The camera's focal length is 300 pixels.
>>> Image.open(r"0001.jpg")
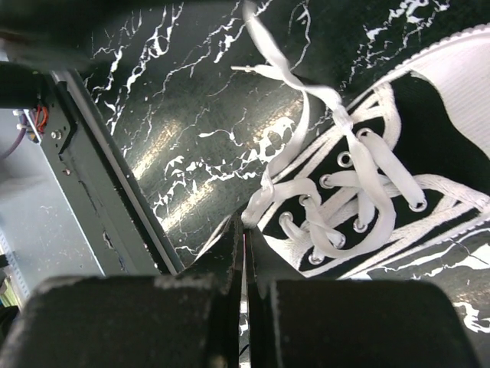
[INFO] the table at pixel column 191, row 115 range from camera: 11.4 inches
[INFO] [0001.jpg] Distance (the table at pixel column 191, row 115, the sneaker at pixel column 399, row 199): 8.0 inches
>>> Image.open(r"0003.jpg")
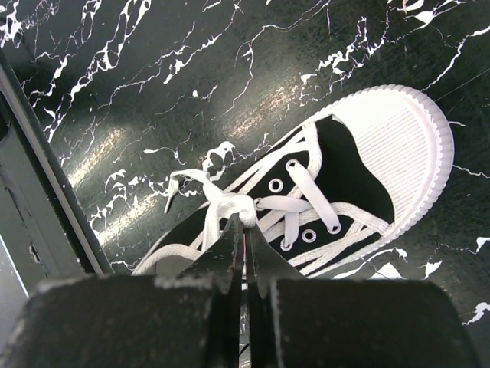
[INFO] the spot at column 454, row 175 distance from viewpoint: 7.5 inches
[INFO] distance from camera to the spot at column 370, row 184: 6.9 inches
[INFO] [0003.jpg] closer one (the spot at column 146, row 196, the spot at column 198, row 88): the spot at column 198, row 88
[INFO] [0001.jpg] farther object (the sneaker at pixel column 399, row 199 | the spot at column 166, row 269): the spot at column 166, row 269
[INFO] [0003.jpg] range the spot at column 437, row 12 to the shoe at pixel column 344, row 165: 4.4 inches
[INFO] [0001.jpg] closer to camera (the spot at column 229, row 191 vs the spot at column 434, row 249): the spot at column 434, row 249
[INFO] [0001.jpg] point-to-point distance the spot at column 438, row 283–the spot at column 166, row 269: 11.2 inches
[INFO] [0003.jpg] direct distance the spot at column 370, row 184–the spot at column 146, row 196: 8.4 inches
